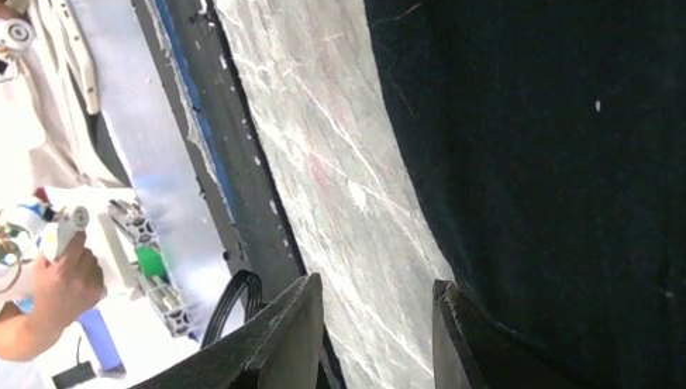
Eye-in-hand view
- camera depth of the spot at (99, 182): 42.9 in
- camera depth of the spot at (23, 283): 41.1 in
- camera depth of the spot at (345, 182): 7.4 in
- camera depth of the spot at (582, 16): 3.3 in
- camera depth of the spot at (469, 337): 4.0 in
- camera depth of the spot at (596, 28): 3.2 in
